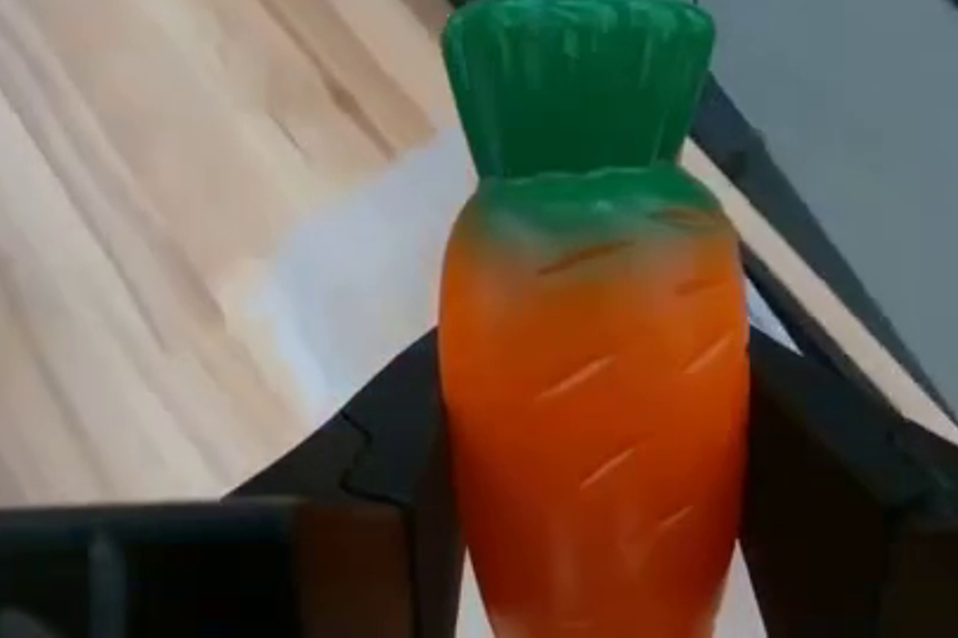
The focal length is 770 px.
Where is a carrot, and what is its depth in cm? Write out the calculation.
Location: (592, 327)
Opposite edges: (441, 308), (743, 308)
Apparent span = 743 - 441 = 302 px
Physical span: about 3.3 cm
Distance = focal length * physical span / apparent span = 770 * 3.3 / 302 = 8.4 cm
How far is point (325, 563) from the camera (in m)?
0.042
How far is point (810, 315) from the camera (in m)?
0.298
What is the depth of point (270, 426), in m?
0.291
